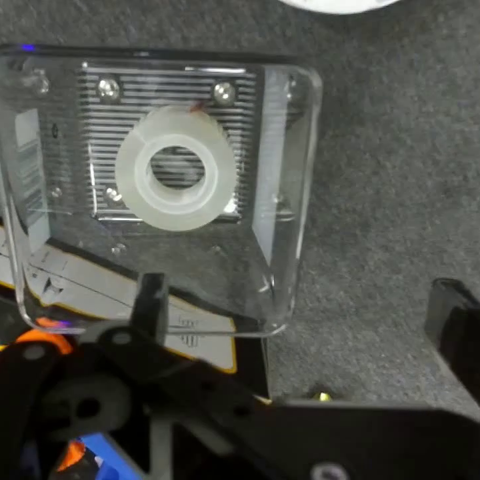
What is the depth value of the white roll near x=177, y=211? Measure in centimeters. approximately 22.8cm
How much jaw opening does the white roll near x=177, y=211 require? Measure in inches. approximately 2.1in
